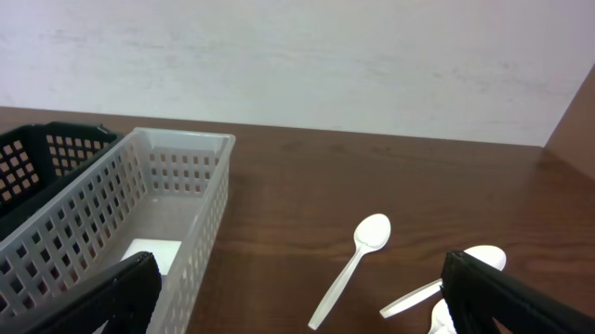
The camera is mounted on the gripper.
Q1. how far is the spoon located at <373, 231> in front of gripper along the direction its pointing
A rough figure will do.
A1. About 22 centimetres.

Q2. Do you know how far the fingertips are from the white basket located at <150, 193>? A rough figure will do.
A2. About 35 centimetres.

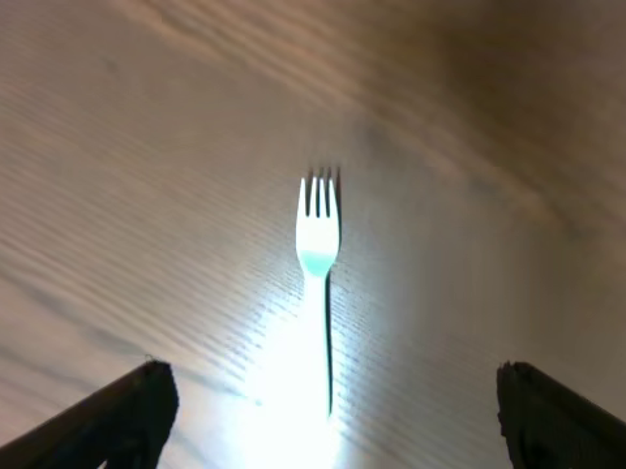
Q3. how far is the fork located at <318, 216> in front of gripper along the direction its pointing
A rough figure will do.
A3. About 16 centimetres.

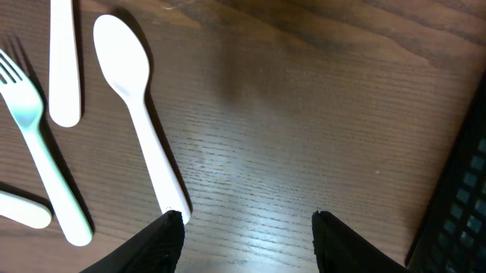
Q4. how far is the fork in front of gripper along the direction its pointing
A rough figure will do.
A4. About 10 centimetres.

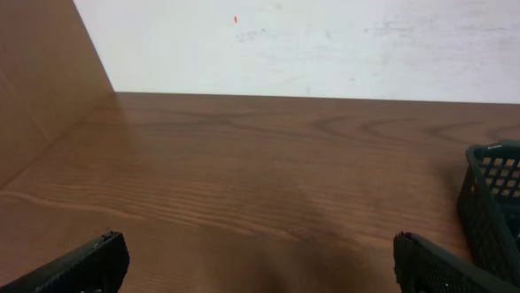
Q5. how far is the black basket located at <500, 186> in front of gripper along the direction its pointing
A rough figure will do.
A5. About 23 centimetres.

